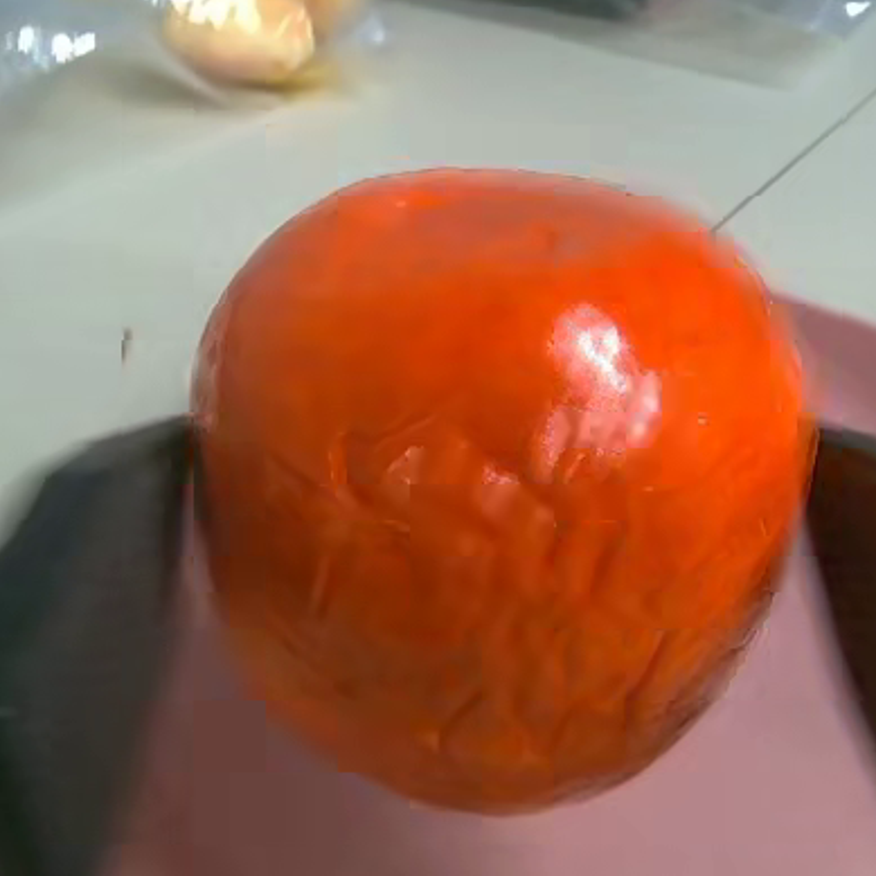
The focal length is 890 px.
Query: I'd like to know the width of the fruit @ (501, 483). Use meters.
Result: 0.060 meters.
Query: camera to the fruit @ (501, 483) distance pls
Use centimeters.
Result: 7.4 centimeters.
